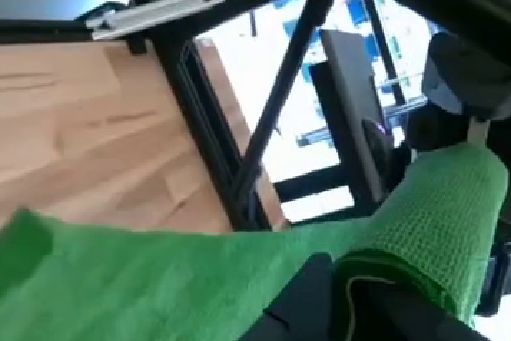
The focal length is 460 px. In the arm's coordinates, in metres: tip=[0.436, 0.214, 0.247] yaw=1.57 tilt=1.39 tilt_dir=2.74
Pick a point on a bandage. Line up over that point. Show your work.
Bandage: pixel (367, 275)
Spot straight below the gripper: (346, 271)
Offset right in the picture: about -0.011 m, after correcting for the viewing angle (in raw pixels, the point is right of the landing spot)
Offset up in the picture: about -0.010 m
Picture right, in the arm's axes = (cos(yaw), sin(yaw)) = (cos(1.57), sin(1.57)) = (0.001, 1.000)
Picture up, in the arm's axes = (-sin(yaw), cos(yaw)) = (-1.000, 0.001)
Move = offset right * picture right + offset up * picture up = -0.011 * (0.001, 1.000) + (-0.010) * (-1.000, 0.001) = (0.010, -0.011) m
Target = tip + move = (0.436, 0.214) + (0.010, -0.011) = (0.446, 0.203) m
Length of the move = sqrt(0.010^2 + (-0.011)^2) = 0.015 m
Lined up before the move (within 0.02 m)? 0.015 < 0.02, so yes
